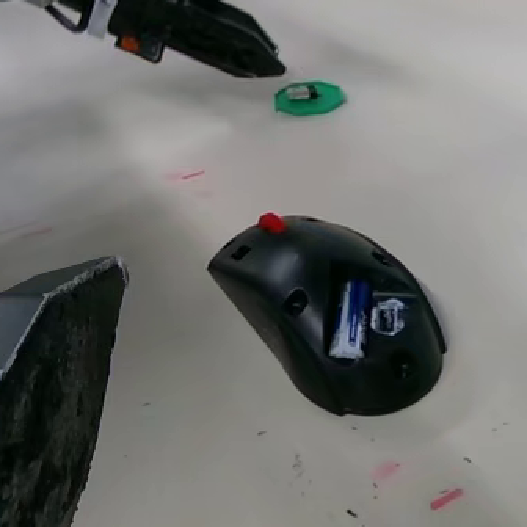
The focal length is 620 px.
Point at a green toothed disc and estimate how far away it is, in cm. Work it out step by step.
Pixel: (303, 99)
Edges: (275, 98), (345, 98)
Apparent size = 345 - 275 = 70 px
True size ≈ 4.7 cm
Distance = focal length × true size / apparent size = 620 × 4.7 / 70 = 41.6 cm
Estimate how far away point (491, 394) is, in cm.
21.2
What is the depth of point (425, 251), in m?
0.278
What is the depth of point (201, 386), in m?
0.226
